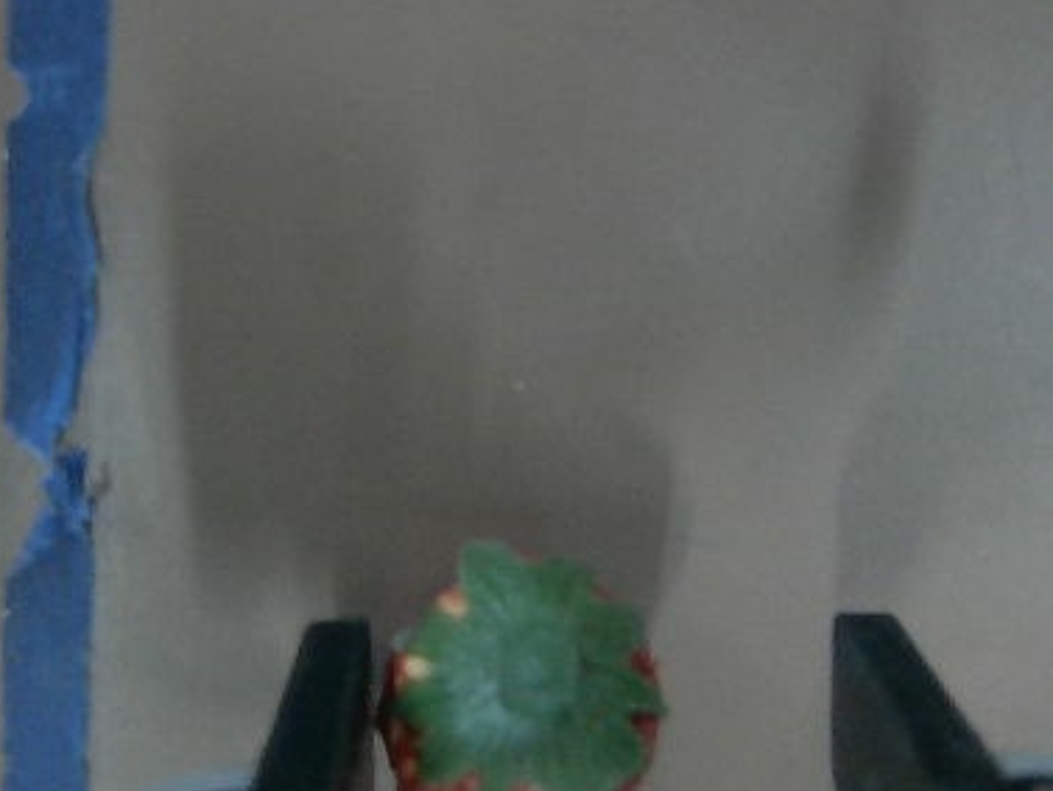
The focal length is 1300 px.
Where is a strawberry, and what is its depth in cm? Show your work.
Pixel: (518, 705)
Endpoints: (410, 631), (636, 786)
Size in the image = sqrt((636 - 410)**2 + (786 - 631)**2) = 274 px
Actual size ~ 2.7 cm
Distance from the camera = focal length * actual size / size in the image = 1300 * 2.7 / 274 = 12.8 cm
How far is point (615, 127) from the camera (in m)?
0.15
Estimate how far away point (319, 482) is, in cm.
14.9
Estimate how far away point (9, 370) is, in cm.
13.9
